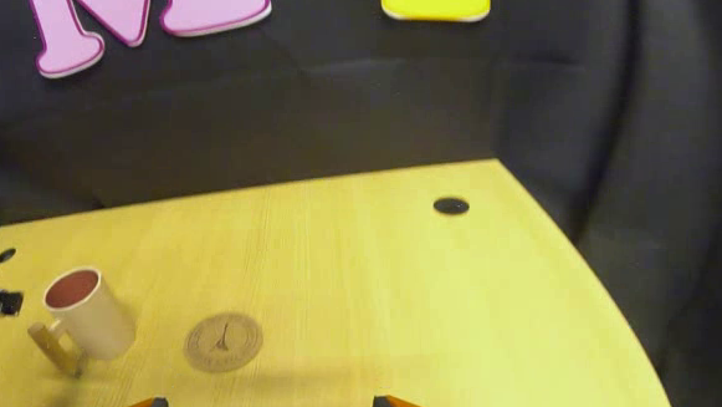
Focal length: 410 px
Q1. What's the z-distance of the desk located at 359,303 from the camera? Use inches.
A1. 16.8 inches

Q2. The point at 518,222 is how far from the camera? Use inches.
A2. 20.9 inches

Q3. what is distance between the small mug located at 87,315 and the desk located at 359,303
Use inches.
A3. 11.6 inches

Q4. depth from camera for the point at 142,10
Use inches.
A4. 16.6 inches

Q5. Depth to the small mug located at 87,315, please. Use inches.
A5. 12.8 inches

Q6. How far back from the lens is the point at 554,158? Use inches.
A6. 27.4 inches

